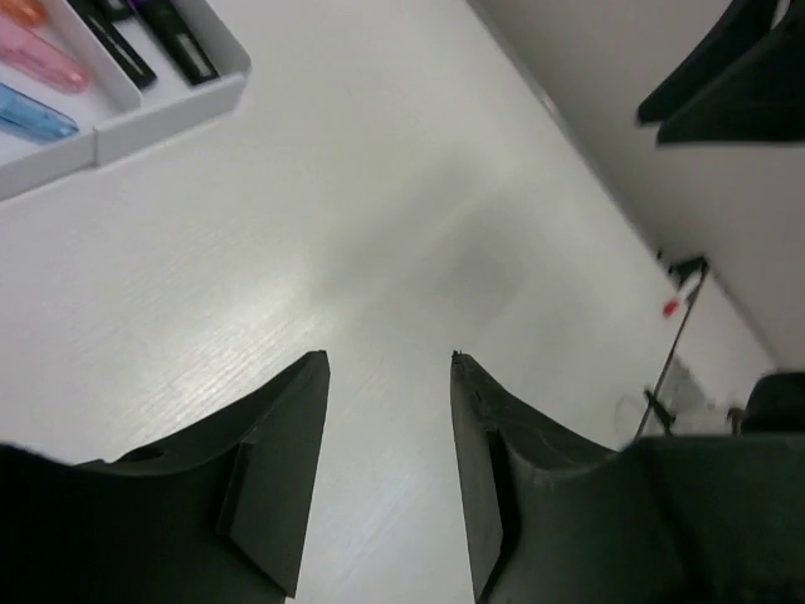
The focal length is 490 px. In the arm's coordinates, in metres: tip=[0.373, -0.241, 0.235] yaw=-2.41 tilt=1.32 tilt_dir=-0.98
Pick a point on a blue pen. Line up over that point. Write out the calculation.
Blue pen: at (27, 118)
Going straight down, the gripper lands at: (236, 451)
Gap right in the picture ~ -0.160 m
Gap up in the picture ~ 0.191 m
Picture right, in the arm's axes = (cos(yaw), sin(yaw)) = (cos(-2.41), sin(-2.41)) = (-0.744, -0.668)
Picture up, in the arm's axes = (-sin(yaw), cos(yaw)) = (0.668, -0.744)
Move = gap right * picture right + gap up * picture up = -0.160 * (-0.744, -0.668) + 0.191 * (0.668, -0.744) = (0.247, -0.035) m
New position = tip + move = (0.373, -0.241) + (0.247, -0.035) = (0.620, -0.276) m
Distance to move = sqrt(0.247**2 + (-0.035)**2) = 0.249 m
Lined up before the move (within 0.02 m)? 0.249 >= 0.02, so no
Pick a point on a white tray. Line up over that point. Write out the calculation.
White tray: at (121, 120)
Going straight down, the gripper lands at: (236, 451)
Gap right in the picture ~ -0.109 m
Gap up in the picture ~ 0.193 m
Picture right, in the arm's axes = (cos(yaw), sin(yaw)) = (cos(-2.41), sin(-2.41)) = (-0.744, -0.668)
Picture up, in the arm's axes = (-sin(yaw), cos(yaw)) = (0.668, -0.744)
Move = gap right * picture right + gap up * picture up = -0.109 * (-0.744, -0.668) + 0.193 * (0.668, -0.744) = (0.210, -0.071) m
New position = tip + move = (0.373, -0.241) + (0.210, -0.071) = (0.583, -0.312) m
Distance to move = sqrt(0.210**2 + (-0.071)**2) = 0.222 m
Lined up before the move (within 0.02 m)? 0.222 >= 0.02, so no
